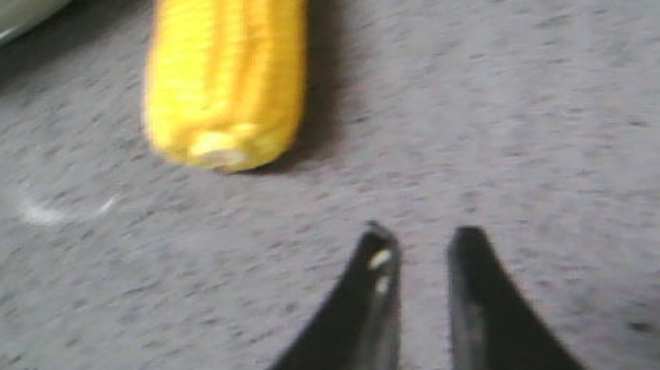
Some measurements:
Input: Please estimate the fingertips' distance from the corn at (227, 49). Tell me briefly.
Output: approx 143mm
